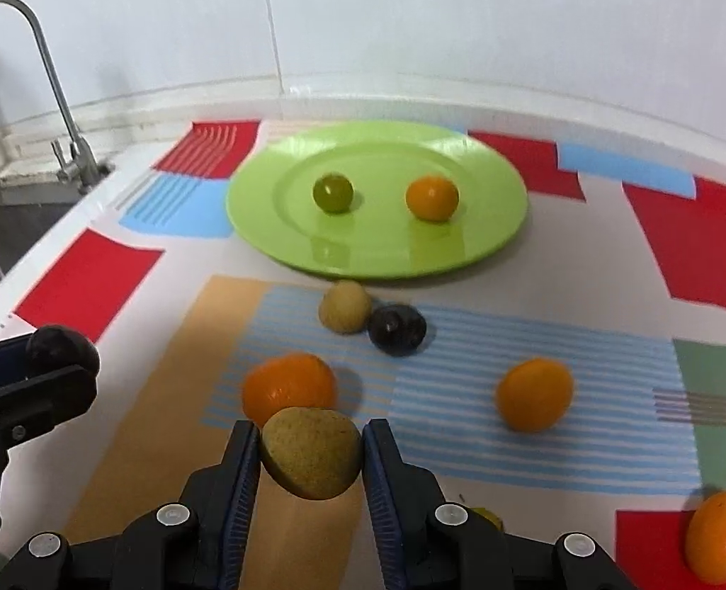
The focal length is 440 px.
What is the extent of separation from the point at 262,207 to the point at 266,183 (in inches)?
1.31

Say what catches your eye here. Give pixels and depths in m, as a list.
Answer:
- tan fruit (312, 452): 0.103 m

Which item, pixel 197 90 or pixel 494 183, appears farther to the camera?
pixel 197 90

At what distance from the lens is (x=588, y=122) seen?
0.347m

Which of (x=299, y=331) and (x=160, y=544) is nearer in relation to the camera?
(x=160, y=544)

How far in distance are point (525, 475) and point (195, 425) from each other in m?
0.152

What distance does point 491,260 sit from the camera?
0.882 feet

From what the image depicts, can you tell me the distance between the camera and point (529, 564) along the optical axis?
6.5 centimetres

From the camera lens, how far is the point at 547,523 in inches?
5.91

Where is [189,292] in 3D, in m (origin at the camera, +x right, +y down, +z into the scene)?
(-0.107, -0.002, 0.255)

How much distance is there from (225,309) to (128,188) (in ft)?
0.616

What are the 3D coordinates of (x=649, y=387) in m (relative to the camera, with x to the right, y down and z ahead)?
(0.156, 0.047, 0.194)

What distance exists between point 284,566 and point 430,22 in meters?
0.406

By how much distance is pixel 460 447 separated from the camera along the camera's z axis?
178mm

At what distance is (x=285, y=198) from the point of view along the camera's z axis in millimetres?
316

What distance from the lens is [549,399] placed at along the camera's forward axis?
0.167m

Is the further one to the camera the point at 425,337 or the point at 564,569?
the point at 425,337

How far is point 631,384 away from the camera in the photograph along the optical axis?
0.646 feet
